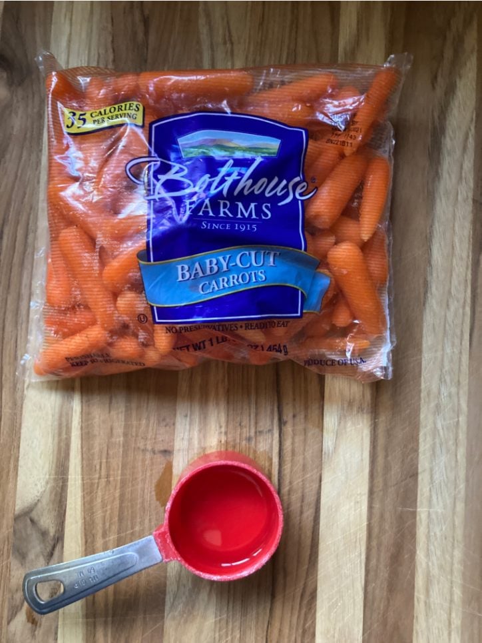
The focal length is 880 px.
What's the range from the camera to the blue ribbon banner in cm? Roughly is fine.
46
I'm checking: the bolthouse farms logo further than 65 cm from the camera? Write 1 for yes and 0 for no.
0
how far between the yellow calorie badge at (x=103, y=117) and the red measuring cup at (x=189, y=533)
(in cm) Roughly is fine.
23
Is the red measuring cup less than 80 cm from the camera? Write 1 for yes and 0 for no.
1
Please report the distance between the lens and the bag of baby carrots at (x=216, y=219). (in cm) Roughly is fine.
45
